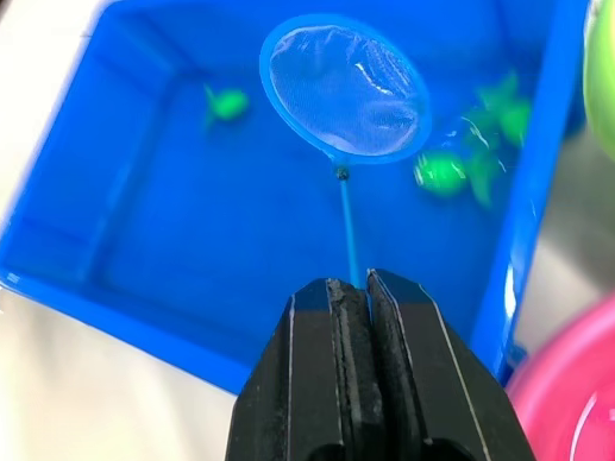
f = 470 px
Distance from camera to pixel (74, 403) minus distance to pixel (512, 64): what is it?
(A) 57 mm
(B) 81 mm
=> B
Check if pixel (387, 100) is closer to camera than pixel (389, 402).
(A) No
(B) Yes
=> A
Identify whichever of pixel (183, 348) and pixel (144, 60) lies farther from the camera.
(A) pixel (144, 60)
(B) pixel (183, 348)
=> A
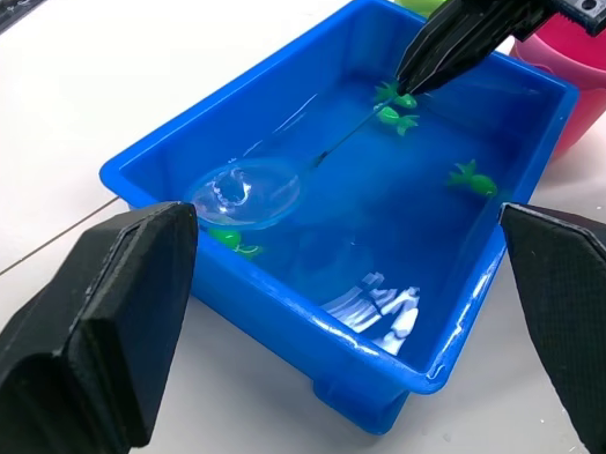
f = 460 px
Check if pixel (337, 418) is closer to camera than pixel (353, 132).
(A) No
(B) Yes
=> B
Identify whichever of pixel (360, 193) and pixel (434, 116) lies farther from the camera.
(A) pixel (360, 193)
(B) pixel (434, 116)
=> B
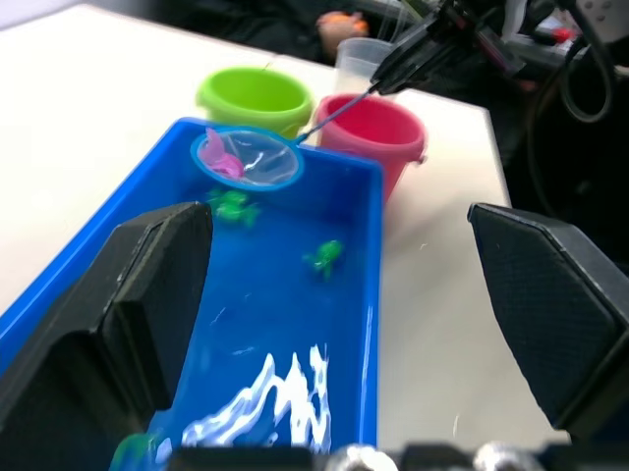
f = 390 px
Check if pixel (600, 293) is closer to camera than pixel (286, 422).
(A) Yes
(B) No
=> A
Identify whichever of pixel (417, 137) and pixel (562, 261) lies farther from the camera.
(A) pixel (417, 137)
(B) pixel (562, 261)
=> A
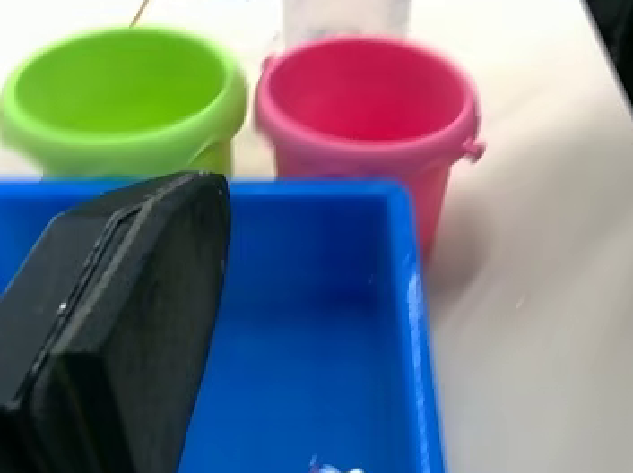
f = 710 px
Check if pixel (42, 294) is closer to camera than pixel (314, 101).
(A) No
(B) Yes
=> B
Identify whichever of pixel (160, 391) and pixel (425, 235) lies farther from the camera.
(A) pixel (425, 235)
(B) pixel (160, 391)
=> A
